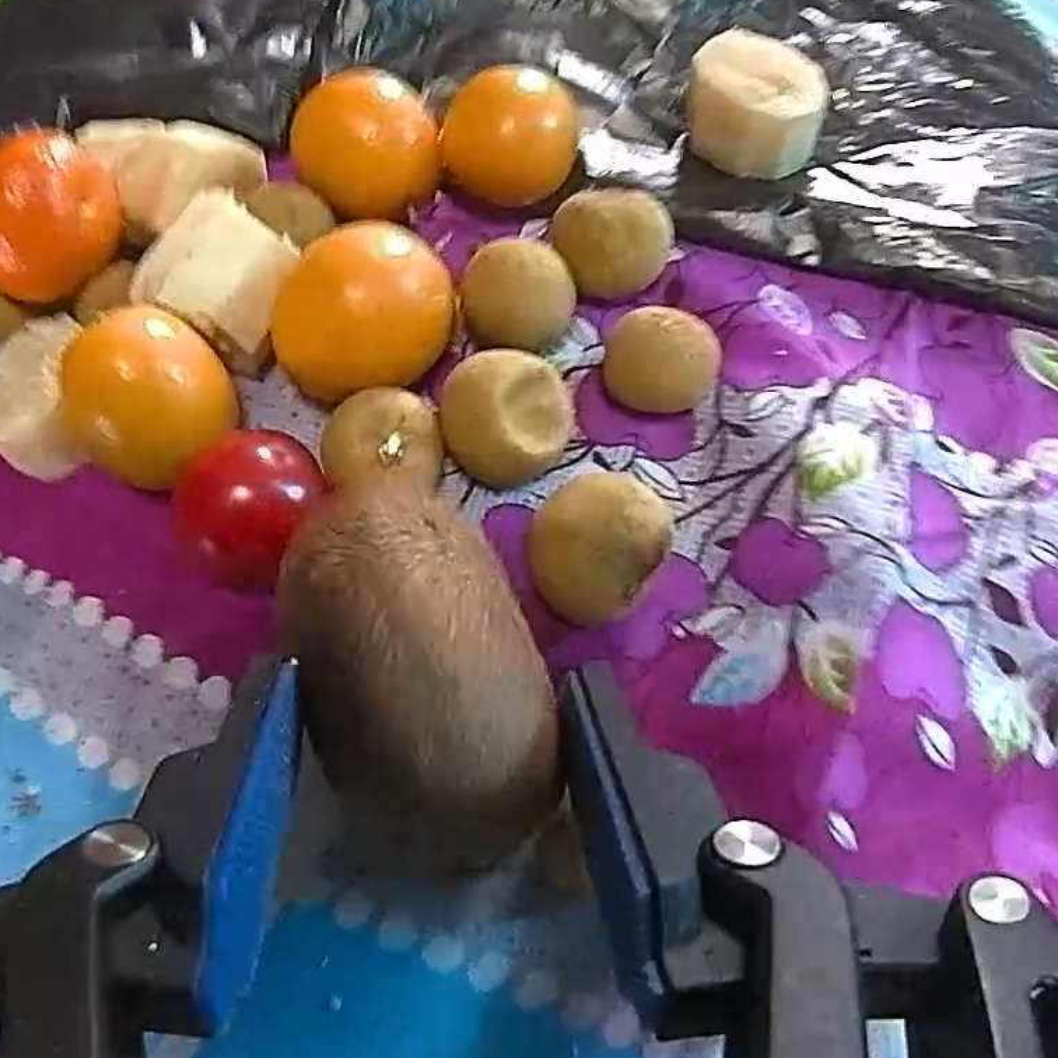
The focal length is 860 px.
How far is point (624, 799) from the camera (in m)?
0.088
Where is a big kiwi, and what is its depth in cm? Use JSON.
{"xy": [419, 669], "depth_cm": 11.0}
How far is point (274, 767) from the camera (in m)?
0.102
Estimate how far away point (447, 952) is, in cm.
13.3
